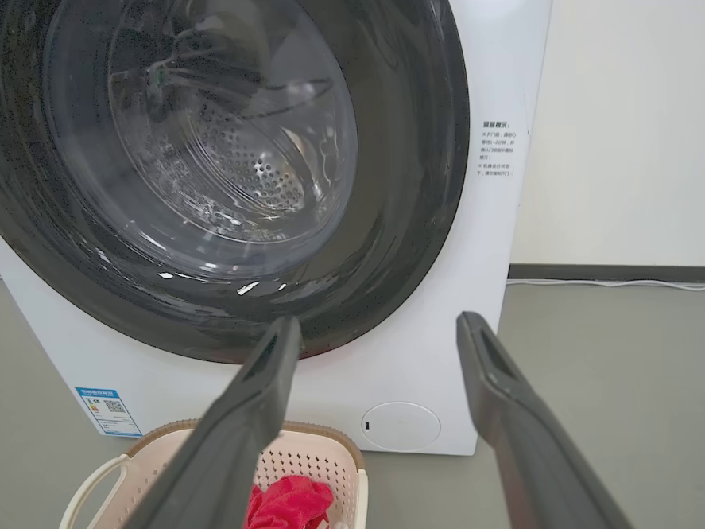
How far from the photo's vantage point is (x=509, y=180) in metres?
0.370

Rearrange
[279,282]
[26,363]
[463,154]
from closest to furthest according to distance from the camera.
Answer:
[463,154] → [279,282] → [26,363]

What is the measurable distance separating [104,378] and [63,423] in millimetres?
269

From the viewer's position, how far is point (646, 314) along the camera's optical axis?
0.862 metres

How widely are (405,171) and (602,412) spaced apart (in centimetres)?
59.5

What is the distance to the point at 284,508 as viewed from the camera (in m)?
0.446

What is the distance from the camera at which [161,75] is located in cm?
40.8

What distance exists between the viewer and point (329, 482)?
19.55 inches

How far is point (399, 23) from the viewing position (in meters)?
0.307

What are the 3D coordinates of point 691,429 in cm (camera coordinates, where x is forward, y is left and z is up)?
(59.6, -57.0, -27.7)

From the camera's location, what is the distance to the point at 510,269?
1.000 meters

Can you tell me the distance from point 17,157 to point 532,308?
0.947 metres

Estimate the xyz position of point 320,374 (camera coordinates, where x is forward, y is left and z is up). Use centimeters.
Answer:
(52.6, 4.3, -14.9)

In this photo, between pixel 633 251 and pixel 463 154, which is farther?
pixel 633 251

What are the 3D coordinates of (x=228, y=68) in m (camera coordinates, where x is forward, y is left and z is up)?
(0.396, 0.119, 0.188)

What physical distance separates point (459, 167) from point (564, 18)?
59.7cm

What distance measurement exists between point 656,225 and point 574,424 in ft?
1.837

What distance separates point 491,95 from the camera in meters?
0.337

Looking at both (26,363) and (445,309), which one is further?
(26,363)

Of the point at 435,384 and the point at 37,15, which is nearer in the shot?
the point at 37,15

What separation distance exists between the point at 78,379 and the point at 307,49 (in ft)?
1.911

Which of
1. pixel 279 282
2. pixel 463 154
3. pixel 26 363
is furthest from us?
pixel 26 363

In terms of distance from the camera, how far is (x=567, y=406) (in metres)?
0.665
